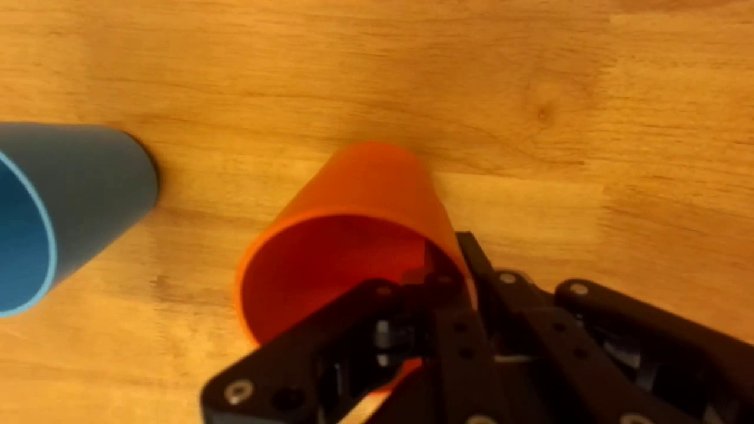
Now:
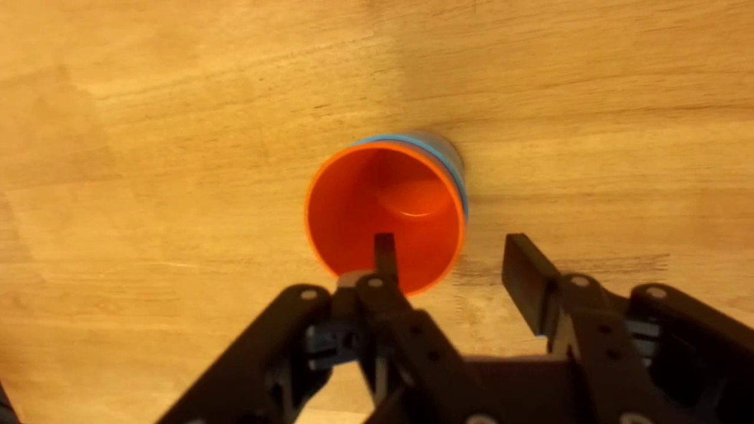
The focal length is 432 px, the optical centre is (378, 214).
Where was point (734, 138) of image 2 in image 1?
hidden
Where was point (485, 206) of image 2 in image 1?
[186, 222]
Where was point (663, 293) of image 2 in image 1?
on the gripper
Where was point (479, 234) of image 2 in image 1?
[180, 254]
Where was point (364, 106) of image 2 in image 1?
[40, 75]
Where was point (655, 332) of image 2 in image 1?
on the gripper
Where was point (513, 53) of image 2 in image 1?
[213, 47]
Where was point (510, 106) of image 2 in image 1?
[211, 109]
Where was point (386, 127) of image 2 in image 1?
[67, 107]
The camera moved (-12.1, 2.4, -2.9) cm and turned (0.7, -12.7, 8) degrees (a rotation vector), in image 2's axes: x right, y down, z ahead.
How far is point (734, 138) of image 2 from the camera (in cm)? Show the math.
In image 1: hidden, so can't triangulate
Depth by eye: about 23.7 cm
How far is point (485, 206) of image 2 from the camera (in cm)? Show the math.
In image 1: (186, 222)
Lens distortion: small
Without the rotation = (186, 222) rotated by (-0.7, 12.7, -8) degrees = (295, 245)
Parallax in x = 295 - 485 = -190 px
Pixels from centre = 295 - 378 = -83 px
Depth = (focal length * move right - pixels from centre * move ahead) / parallax = (432 * (-12.1) - (-83) * (-2.9)) / (-190) = (-5227.2 - 240.7) / (-190) = -5467.9 / (-190) = 28.8 cm
